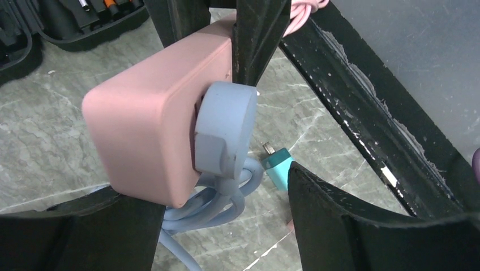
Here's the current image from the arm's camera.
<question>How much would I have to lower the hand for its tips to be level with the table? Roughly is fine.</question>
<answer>I'd estimate 0.16 meters.</answer>
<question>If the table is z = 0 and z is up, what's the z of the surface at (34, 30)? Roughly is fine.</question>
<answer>It's 0.03 meters up.</answer>
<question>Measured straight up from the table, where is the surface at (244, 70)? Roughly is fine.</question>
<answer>It's 0.20 meters up.</answer>
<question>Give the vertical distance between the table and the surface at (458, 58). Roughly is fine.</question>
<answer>It's 0.00 meters up.</answer>
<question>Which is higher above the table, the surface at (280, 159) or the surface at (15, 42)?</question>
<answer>The surface at (280, 159) is higher.</answer>
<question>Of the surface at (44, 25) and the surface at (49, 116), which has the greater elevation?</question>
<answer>It's the surface at (44, 25).</answer>
